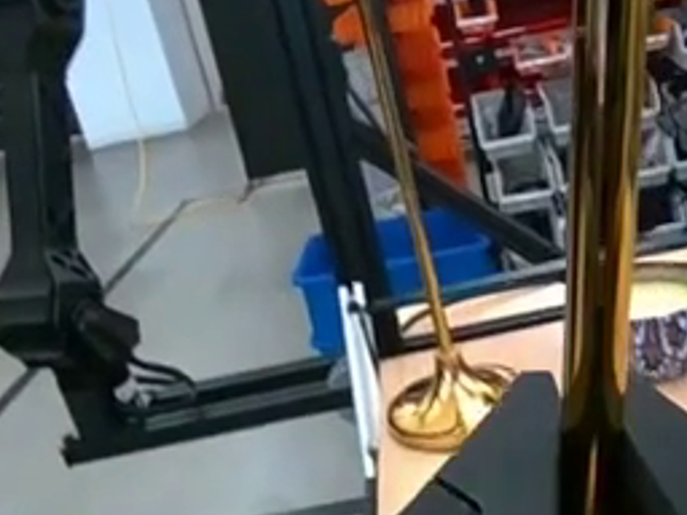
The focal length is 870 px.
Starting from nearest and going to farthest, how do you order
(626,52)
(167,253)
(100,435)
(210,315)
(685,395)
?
(626,52) → (685,395) → (100,435) → (210,315) → (167,253)

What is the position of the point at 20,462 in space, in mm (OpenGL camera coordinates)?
(-913, -593, -2683)

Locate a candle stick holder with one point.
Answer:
(602, 89)

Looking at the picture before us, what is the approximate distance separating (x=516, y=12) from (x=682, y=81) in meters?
0.482

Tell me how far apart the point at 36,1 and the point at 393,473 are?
0.513 metres

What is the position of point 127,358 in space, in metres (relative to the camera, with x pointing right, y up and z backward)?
(-0.174, -0.083, -0.757)

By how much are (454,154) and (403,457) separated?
2361mm

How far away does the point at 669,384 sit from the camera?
0.369m

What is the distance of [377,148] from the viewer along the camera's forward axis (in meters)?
0.669

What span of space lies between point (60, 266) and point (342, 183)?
22.1cm

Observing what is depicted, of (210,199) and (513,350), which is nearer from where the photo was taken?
(513,350)

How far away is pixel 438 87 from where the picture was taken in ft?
8.590

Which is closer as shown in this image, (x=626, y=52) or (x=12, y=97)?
(x=626, y=52)

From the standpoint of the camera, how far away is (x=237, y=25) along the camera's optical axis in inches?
185.36

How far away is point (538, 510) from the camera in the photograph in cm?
6.7

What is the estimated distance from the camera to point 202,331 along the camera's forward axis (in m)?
3.240

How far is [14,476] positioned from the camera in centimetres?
261.6

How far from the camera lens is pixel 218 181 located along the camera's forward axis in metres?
5.112
